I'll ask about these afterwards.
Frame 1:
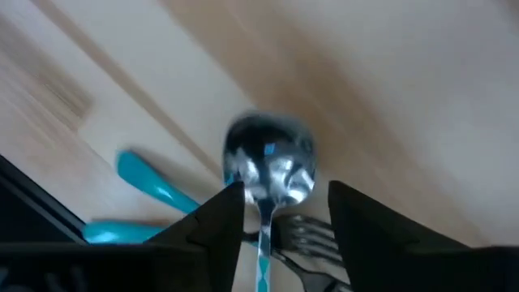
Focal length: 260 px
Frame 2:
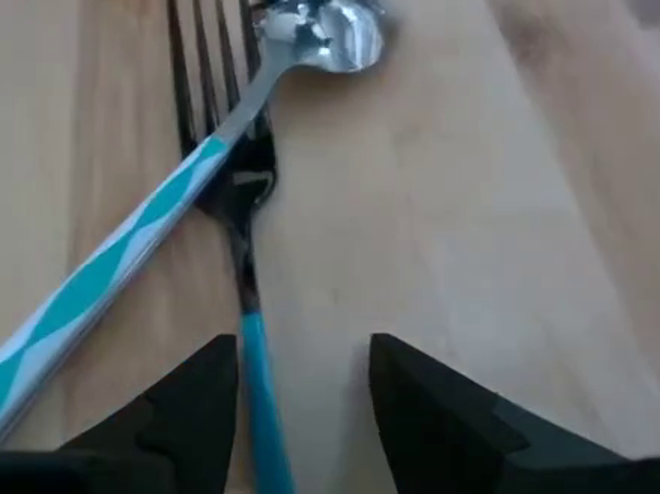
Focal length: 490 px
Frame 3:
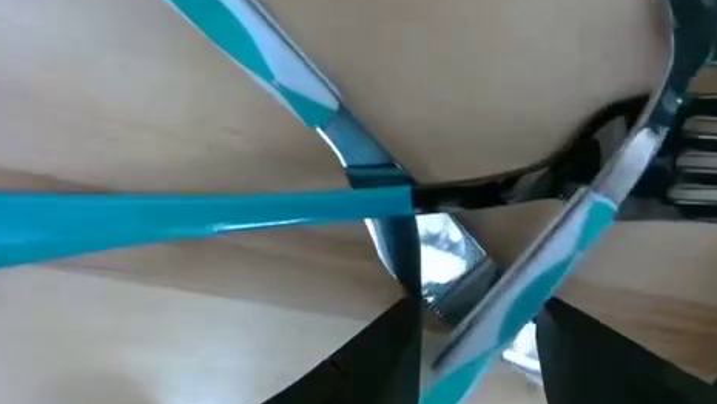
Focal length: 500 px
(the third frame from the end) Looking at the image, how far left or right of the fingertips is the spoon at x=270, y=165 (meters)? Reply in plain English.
It comes to 0.008 meters to the left.

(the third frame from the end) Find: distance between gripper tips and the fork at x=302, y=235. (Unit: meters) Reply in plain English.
Something like 0.043 meters.

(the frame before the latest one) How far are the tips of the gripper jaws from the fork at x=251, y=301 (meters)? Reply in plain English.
The gap is 0.017 meters.

